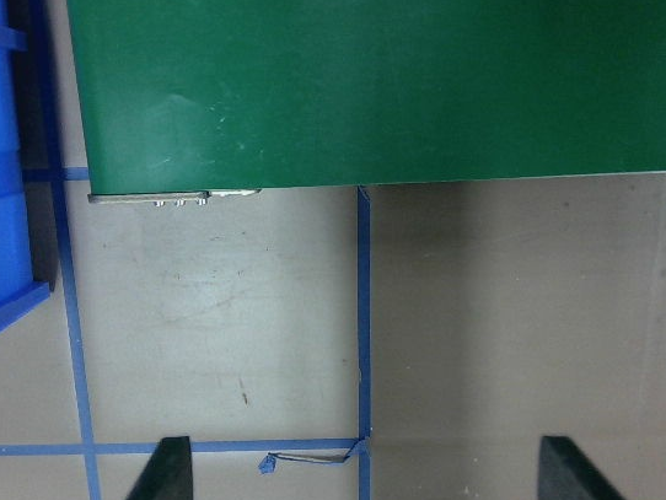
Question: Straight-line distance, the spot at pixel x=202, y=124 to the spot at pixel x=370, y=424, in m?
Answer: It's about 0.291 m.

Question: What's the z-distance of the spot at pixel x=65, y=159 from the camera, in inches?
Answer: That's 17.3 in.

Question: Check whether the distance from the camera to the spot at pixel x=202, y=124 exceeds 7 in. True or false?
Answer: true

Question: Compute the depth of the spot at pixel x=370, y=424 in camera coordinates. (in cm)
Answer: Maybe 49.7 cm.

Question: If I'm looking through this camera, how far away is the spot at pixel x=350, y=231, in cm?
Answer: Roughly 45.8 cm.

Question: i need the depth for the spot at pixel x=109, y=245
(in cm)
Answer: About 45.6 cm.

